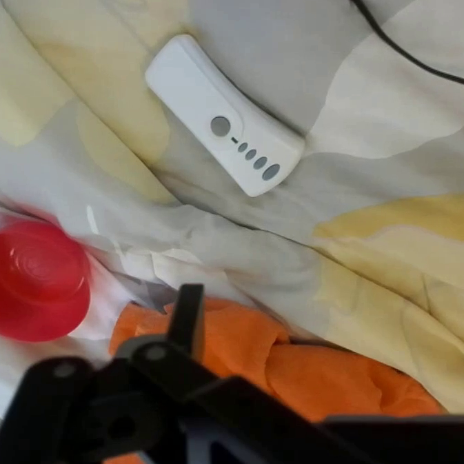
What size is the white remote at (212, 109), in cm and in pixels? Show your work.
True size ≈ 13.0 cm
Endpoints: (155, 57), (286, 177)
Size in the image = √((286 − 155)² + (177 − 57)²) = 178 px
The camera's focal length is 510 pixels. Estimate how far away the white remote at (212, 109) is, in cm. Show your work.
Distance from the camera = focal length × true size / size in the image = 510 × 13.0 / 178 = 37.2 cm
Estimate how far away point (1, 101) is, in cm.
37.3
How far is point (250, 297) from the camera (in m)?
0.459
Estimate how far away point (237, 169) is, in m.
0.392
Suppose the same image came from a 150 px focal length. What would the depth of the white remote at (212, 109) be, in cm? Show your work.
Distance from the camera = focal length × true size / size in the image = 150 × 13.0 / 178 = 11.0 cm
